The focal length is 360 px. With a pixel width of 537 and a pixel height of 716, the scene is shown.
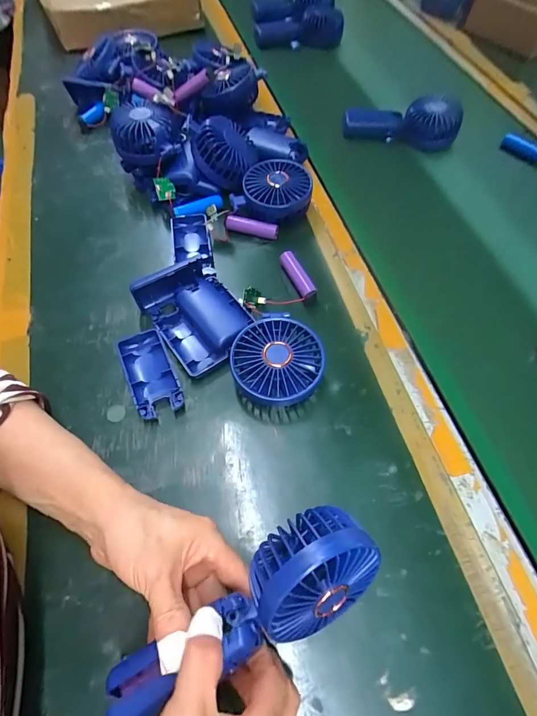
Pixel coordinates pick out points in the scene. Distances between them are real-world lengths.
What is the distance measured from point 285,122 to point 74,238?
0.363 m

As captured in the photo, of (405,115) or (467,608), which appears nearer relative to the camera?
(467,608)

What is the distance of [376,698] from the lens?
253 mm

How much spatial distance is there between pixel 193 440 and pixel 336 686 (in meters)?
0.211

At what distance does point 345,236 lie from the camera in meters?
0.467

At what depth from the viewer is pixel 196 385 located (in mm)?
363

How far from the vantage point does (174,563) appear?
9.06 inches

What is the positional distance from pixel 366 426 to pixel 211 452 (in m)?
0.147

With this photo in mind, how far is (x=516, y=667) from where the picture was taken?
0.263m

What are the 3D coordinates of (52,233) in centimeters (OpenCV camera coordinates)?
(-27.7, -16.0, 46.5)

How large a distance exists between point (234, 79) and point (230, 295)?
14.20 inches

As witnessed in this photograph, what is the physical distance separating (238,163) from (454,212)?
1.373ft

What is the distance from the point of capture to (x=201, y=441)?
13.30 inches

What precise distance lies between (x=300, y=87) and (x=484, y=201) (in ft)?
1.541

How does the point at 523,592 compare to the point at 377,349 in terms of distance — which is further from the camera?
the point at 377,349

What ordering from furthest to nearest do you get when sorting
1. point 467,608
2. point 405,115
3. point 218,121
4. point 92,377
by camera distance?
1. point 405,115
2. point 218,121
3. point 92,377
4. point 467,608

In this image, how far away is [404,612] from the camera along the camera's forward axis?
27.7 cm

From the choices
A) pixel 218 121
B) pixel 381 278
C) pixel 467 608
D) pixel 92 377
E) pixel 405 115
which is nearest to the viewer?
pixel 467 608

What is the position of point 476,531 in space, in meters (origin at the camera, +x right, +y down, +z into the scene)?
(0.174, 0.145, 0.304)

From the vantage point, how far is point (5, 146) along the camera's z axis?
574mm

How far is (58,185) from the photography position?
501 millimetres

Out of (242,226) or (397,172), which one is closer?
(242,226)

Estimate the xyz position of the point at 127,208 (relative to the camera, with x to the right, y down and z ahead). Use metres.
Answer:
(-0.190, -0.201, 0.490)
